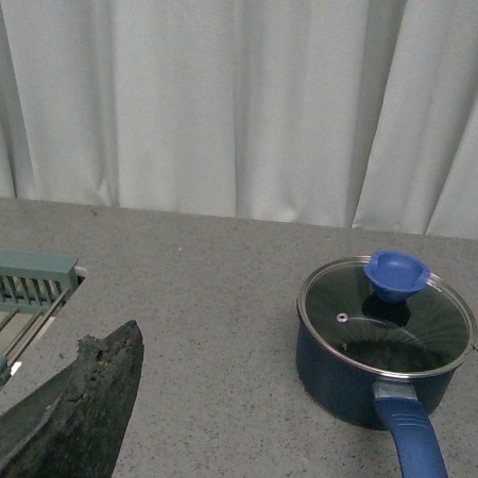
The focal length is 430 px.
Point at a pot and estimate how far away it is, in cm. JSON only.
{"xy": [385, 377], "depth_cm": 34.0}
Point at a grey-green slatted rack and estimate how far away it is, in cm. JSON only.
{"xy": [2, 294], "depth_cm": 61.2}
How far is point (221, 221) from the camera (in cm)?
70.9
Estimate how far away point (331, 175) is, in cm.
65.8
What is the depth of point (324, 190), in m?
0.675
